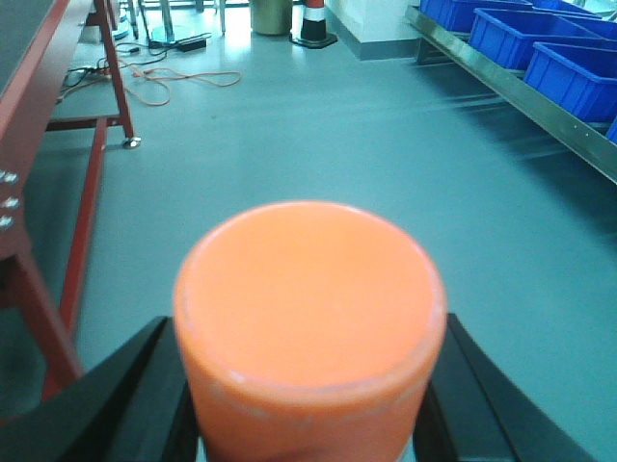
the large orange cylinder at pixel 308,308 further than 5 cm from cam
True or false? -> True.
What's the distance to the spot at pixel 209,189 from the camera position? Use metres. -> 1.869
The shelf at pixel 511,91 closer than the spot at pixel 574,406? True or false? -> False.
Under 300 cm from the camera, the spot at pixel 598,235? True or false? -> True.
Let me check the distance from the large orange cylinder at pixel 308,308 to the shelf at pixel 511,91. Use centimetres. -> 210.5
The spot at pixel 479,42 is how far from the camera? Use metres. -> 2.147
